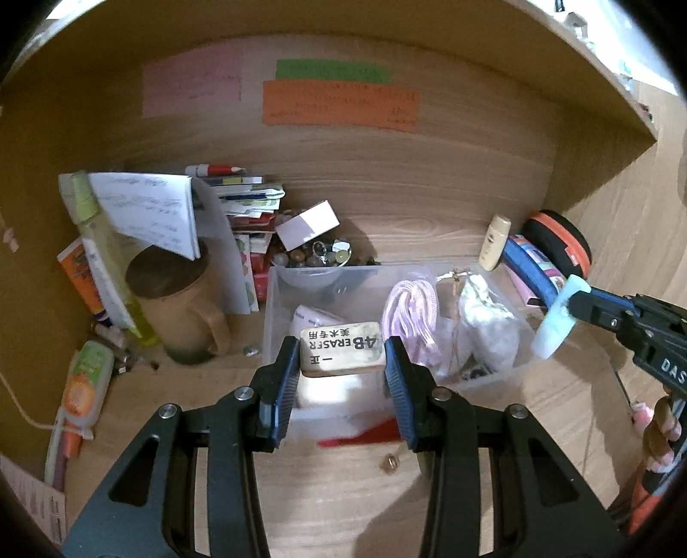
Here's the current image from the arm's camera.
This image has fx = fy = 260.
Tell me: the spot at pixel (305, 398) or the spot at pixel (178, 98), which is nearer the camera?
spot at pixel (305, 398)
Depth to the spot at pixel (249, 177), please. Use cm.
28.1
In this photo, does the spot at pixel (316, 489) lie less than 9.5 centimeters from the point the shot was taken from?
No.
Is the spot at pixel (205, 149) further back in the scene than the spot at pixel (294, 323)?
Yes.
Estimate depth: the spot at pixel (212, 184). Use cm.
26.8
